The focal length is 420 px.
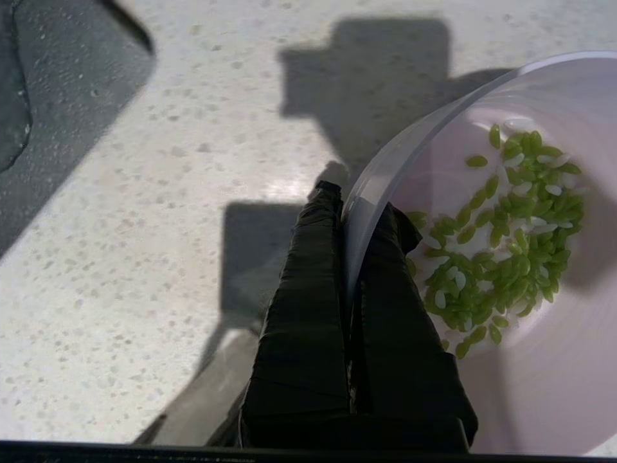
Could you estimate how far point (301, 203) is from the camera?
173 mm

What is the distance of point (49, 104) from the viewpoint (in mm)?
170

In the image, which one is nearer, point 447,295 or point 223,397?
point 447,295

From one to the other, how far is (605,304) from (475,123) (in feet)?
0.275

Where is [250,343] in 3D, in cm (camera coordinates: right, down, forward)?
(-2.5, 4.8, 18.1)

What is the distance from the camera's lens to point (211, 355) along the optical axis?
18.2 cm

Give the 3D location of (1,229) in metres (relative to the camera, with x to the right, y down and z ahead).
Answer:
(-0.134, -0.001, 0.179)

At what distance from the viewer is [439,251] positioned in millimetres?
157

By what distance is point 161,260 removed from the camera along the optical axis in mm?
177

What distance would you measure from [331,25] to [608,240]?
0.132 meters

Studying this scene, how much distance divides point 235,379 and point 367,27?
156 mm

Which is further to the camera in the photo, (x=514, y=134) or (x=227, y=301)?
(x=227, y=301)

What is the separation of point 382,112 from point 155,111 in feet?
0.300

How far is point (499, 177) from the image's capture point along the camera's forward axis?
0.156 metres

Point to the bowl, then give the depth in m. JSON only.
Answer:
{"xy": [595, 321], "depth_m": 0.158}

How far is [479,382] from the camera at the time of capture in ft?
0.536

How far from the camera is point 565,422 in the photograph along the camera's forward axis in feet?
0.489
